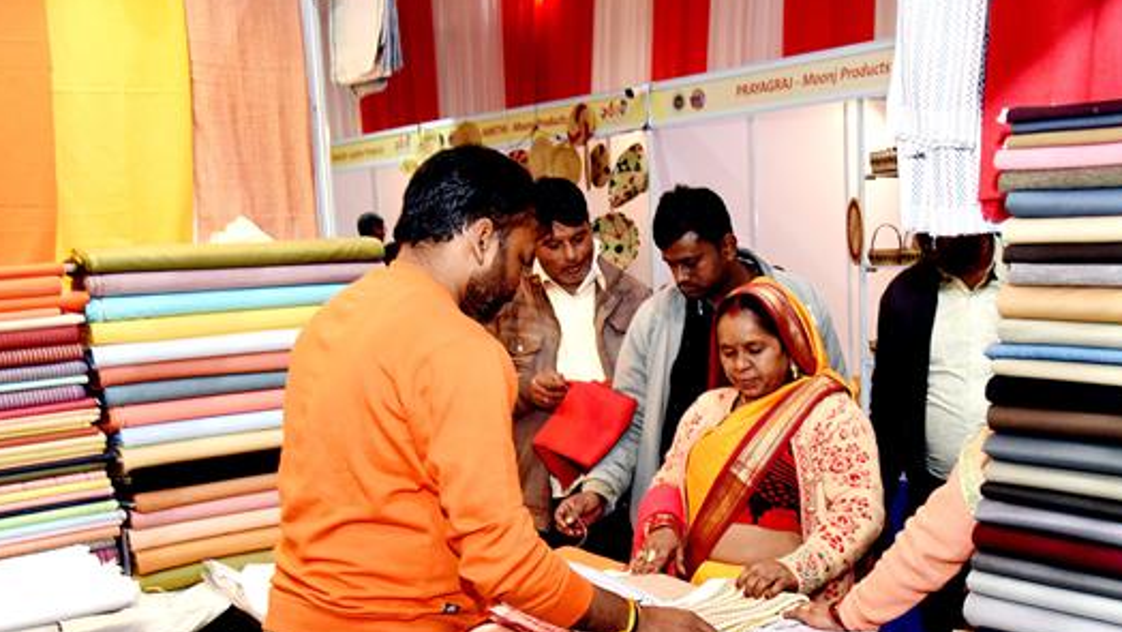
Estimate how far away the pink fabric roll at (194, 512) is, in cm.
270.5
